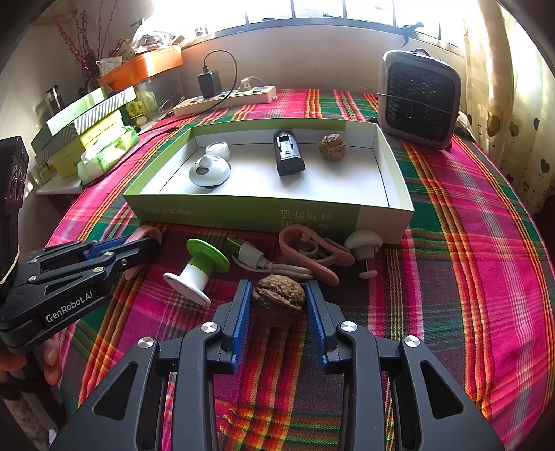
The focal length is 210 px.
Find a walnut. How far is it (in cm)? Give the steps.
Location: (278, 298)
Edge pixels: (275, 327), (281, 275)
Size in pixels = √((281 − 275)² + (327 − 275)²) = 52 px
Real size ≈ 2.9 cm
Distance from the camera = focal length × real size / size in pixels = 210 × 2.9 / 52 = 11.7 cm
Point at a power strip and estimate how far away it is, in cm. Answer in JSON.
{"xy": [263, 94], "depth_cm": 37.8}
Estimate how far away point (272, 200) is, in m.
0.132
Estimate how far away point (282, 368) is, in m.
0.101
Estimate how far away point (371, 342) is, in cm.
6.7
